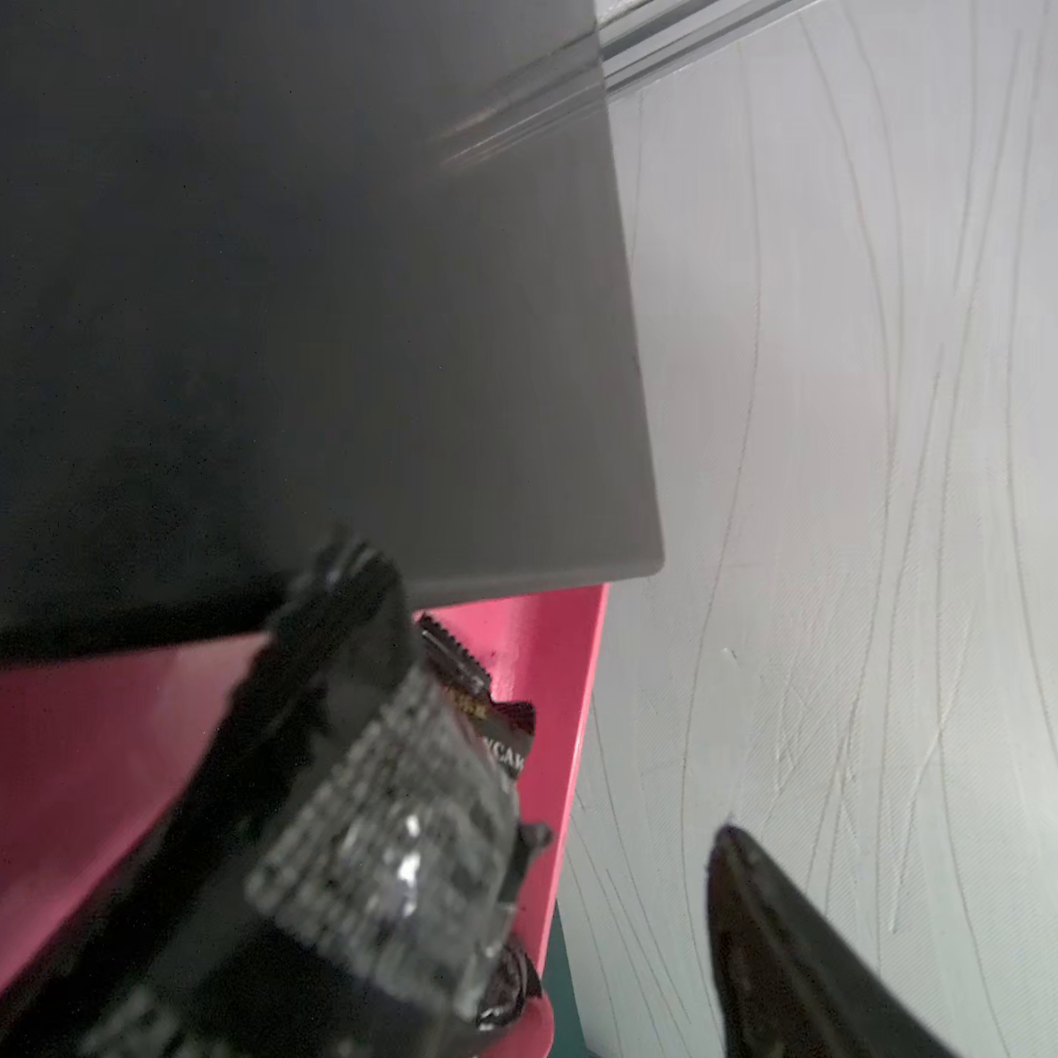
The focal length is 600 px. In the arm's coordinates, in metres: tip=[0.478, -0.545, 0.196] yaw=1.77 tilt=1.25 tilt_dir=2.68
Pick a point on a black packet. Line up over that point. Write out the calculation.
Black packet: at (289, 940)
Going straight down, the gripper lands at: (516, 858)
Gap right in the picture ≈ -0.056 m
Gap up in the picture ≈ 0.001 m
Picture right, in the arm's axes = (cos(yaw), sin(yaw)) = (cos(1.77), sin(1.77)) = (-0.198, 0.980)
Picture up, in the arm's axes = (-sin(yaw), cos(yaw)) = (-0.980, -0.198)
Move = gap right · picture right + gap up · picture up = -0.056 · (-0.198, 0.980) + 0.001 · (-0.980, -0.198) = (0.010, -0.055) m
Target = tip + move = (0.478, -0.545) + (0.010, -0.055) = (0.488, -0.600) m
Distance to move = √(0.010² + (-0.055)²) = 0.056 m
Already lined up (within 0.02 m)? 0.056 ≥ 0.02, so no
